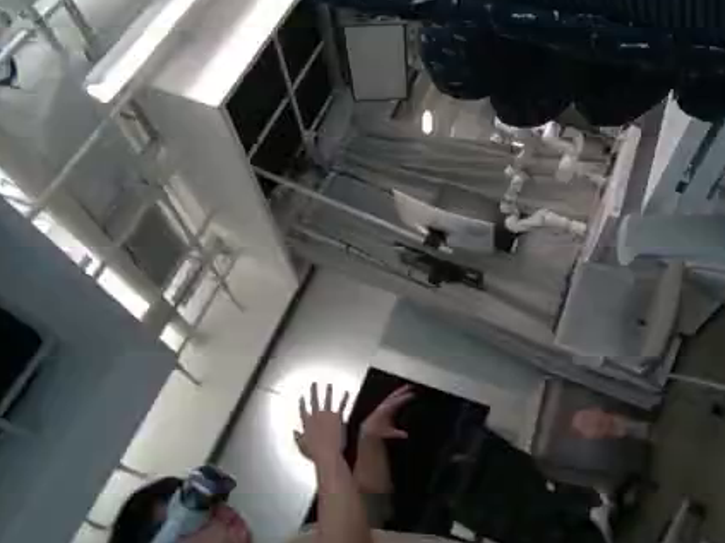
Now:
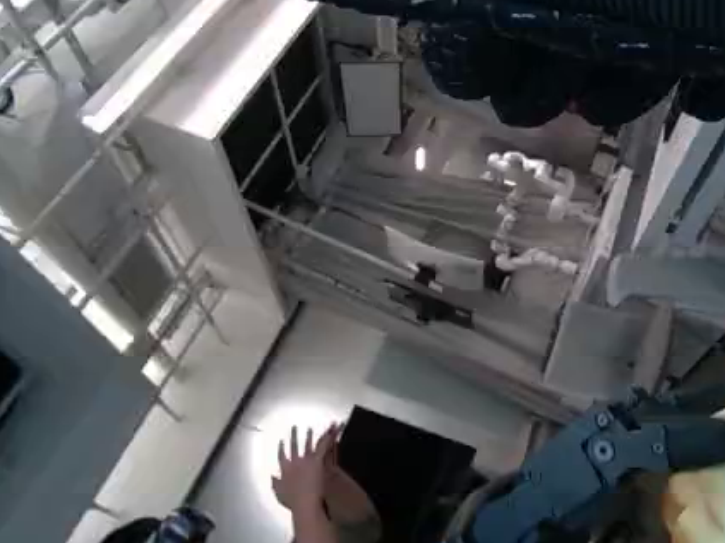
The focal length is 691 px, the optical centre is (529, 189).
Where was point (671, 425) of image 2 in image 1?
moved
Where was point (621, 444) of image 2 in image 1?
moved
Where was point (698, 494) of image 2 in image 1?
moved
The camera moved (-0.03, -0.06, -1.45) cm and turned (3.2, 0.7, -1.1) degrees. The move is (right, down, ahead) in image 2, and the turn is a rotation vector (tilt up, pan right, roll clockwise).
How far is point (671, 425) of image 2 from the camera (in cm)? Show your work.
Match in image 1: it moved, so can't triangulate
Depth by eye ≈ 26.0 cm
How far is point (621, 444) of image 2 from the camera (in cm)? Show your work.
Match in image 1: it moved, so can't triangulate
Depth by eye ≈ 25.9 cm
